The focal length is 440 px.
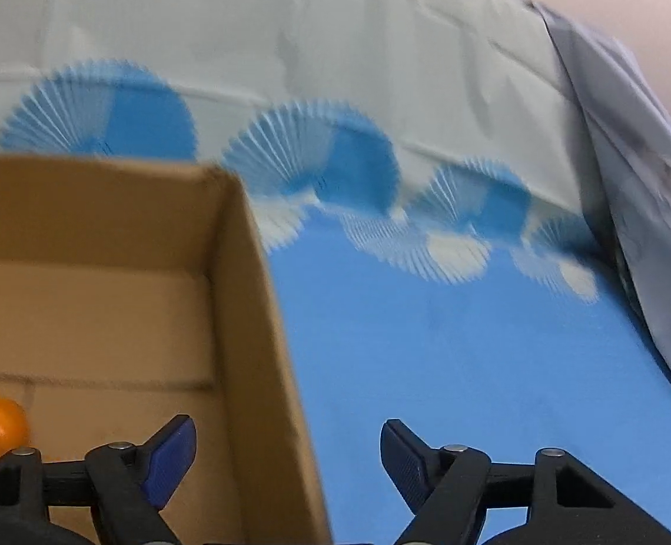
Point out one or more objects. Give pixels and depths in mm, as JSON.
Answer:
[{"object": "blue cloth", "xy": [470, 375], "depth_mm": 406}]

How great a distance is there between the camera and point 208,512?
20.1cm

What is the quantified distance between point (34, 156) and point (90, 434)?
8.39 inches

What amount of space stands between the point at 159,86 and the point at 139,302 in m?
0.317

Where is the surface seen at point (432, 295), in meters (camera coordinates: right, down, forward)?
(0.116, 0.026, 0.517)

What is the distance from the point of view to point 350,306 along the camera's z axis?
446 mm

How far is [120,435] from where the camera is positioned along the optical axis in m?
0.225

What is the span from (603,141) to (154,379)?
843 mm

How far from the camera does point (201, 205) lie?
0.332 metres

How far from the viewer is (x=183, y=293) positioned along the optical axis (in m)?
0.348

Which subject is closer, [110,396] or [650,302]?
[110,396]

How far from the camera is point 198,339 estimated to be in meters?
0.310

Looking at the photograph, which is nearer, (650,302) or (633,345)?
(633,345)

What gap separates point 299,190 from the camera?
2.013 ft

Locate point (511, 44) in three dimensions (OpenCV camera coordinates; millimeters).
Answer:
(302, -390, 629)

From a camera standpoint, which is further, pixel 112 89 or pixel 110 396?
pixel 112 89

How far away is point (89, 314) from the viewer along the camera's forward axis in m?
0.298

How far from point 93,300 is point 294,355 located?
0.566ft
